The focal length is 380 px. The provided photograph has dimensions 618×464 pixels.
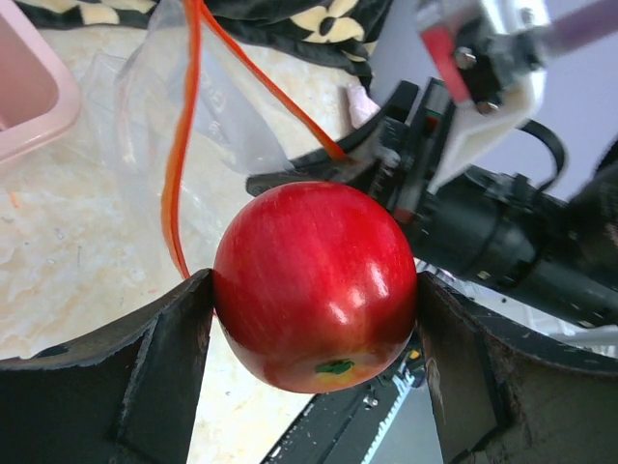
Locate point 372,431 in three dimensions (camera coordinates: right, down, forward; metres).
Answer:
(0.082, 0.281, 0.529)

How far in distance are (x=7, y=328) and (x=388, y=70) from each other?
0.740m

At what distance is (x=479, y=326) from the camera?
0.091 m

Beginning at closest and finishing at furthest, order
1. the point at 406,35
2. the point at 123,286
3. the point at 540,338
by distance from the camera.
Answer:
the point at 540,338 < the point at 123,286 < the point at 406,35

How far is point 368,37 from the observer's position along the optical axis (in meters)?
0.698

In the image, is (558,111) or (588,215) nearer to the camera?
(588,215)

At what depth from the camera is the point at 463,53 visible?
0.365ft

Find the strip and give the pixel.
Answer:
(182,145)

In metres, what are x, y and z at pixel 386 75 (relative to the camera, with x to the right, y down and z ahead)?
(0.151, -0.324, 0.777)

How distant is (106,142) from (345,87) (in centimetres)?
45.7

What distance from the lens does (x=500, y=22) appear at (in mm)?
106

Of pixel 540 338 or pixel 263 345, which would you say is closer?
pixel 540 338

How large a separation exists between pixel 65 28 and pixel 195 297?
401mm

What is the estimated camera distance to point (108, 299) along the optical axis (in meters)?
0.350

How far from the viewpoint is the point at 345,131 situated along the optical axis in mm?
670

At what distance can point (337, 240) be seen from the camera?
0.117 metres

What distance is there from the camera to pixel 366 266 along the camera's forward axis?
0.116 metres
